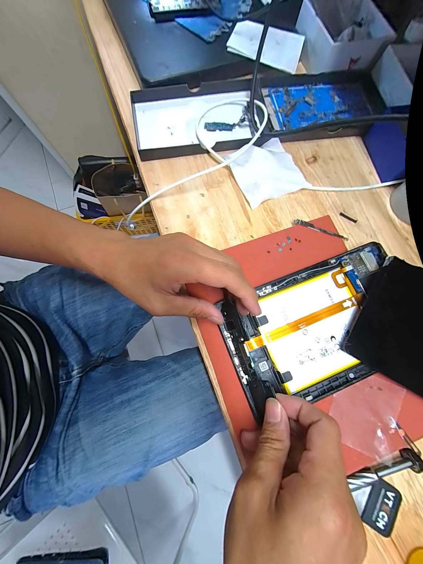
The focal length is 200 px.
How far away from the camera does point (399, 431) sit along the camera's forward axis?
0.191 m

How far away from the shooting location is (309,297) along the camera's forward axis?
8.56 inches

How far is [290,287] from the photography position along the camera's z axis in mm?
219

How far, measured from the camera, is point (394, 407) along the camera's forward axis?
19.5 cm

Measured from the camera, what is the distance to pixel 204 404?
0.848 feet

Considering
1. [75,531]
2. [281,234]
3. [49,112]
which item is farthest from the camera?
[49,112]

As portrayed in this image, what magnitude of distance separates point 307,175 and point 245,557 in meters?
0.351

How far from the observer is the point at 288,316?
0.693 feet

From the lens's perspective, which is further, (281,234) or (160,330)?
(160,330)

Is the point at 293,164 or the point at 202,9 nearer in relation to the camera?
the point at 293,164

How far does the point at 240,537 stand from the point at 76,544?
1.817 ft

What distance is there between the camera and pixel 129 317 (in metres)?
0.356

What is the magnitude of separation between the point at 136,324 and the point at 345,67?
20.90 inches

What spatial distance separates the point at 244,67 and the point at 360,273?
1.069ft

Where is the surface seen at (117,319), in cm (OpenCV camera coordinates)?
(-16.6, 6.7, 35.0)

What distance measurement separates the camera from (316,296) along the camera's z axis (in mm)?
218

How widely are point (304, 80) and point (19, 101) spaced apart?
91.6 centimetres

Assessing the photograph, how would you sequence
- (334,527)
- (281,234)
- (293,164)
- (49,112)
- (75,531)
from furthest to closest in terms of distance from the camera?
(49,112)
(75,531)
(293,164)
(281,234)
(334,527)

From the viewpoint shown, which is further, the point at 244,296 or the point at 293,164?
the point at 293,164

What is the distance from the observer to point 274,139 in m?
0.266

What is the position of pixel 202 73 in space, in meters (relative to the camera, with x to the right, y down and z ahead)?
(-0.012, -0.295, 0.281)

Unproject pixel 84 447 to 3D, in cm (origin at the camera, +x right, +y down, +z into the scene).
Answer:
(-16.8, 21.9, 26.3)

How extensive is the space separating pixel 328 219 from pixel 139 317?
13.19 inches
